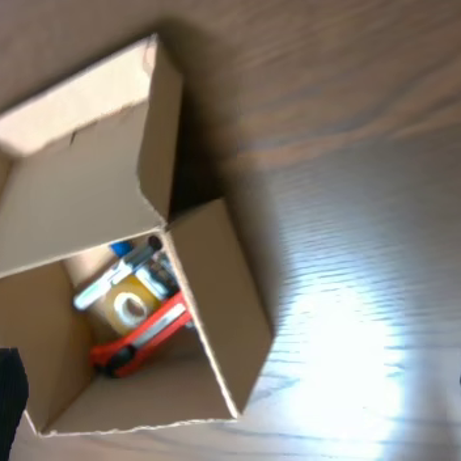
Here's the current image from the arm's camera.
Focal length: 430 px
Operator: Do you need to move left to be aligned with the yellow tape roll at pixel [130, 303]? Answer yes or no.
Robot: Yes.
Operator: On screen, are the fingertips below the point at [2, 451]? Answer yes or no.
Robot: No.
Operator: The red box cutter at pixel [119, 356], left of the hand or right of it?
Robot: Left.
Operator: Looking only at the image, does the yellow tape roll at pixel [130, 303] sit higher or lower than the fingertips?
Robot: Higher.
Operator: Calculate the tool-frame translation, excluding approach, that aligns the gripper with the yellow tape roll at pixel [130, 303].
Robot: Left: 9.8 centimetres; down: 16.1 centimetres.
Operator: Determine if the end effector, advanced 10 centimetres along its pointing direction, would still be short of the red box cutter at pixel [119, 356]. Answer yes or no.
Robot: Yes.
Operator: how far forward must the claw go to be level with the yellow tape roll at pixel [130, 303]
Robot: Approximately 25.8 centimetres.
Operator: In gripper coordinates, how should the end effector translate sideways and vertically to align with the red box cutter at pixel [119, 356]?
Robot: Left: 10.5 centimetres; down: 20.1 centimetres.
